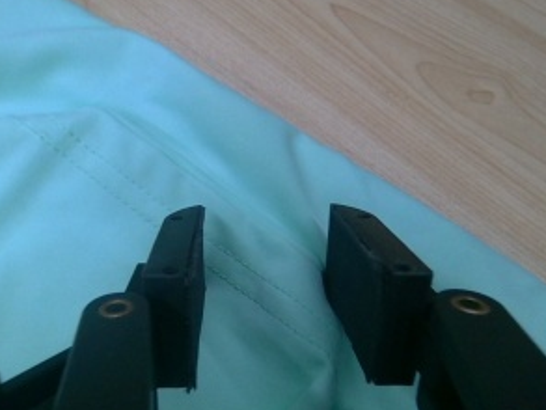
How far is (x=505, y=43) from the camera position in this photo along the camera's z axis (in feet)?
0.52

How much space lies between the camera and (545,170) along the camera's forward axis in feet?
0.46

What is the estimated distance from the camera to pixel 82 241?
0.301ft

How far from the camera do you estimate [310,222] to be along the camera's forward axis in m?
0.10

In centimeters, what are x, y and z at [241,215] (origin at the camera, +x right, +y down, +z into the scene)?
(-0.8, 0.3, 10.0)

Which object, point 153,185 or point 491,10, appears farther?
point 491,10

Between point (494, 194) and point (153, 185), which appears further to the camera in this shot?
point (494, 194)

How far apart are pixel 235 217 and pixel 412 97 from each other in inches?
3.24

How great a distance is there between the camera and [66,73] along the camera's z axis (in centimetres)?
11.0

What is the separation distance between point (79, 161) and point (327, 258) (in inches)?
2.64

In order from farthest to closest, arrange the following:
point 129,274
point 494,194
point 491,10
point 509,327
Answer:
point 491,10, point 494,194, point 129,274, point 509,327

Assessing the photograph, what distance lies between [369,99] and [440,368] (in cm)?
9.7

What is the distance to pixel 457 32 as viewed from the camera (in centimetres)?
15.8

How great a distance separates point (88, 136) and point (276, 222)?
55 mm

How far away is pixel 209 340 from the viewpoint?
0.286ft

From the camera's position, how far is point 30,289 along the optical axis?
8.6cm

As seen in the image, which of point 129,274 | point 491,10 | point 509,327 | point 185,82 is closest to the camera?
point 509,327

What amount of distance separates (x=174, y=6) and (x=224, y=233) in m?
0.10

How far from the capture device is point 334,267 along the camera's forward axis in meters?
0.09

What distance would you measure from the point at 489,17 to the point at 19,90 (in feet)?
0.55

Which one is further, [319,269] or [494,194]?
[494,194]

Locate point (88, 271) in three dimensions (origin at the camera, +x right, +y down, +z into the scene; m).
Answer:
(-0.043, 0.015, 0.090)

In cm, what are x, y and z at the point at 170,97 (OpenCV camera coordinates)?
(-2.8, -3.0, 11.0)
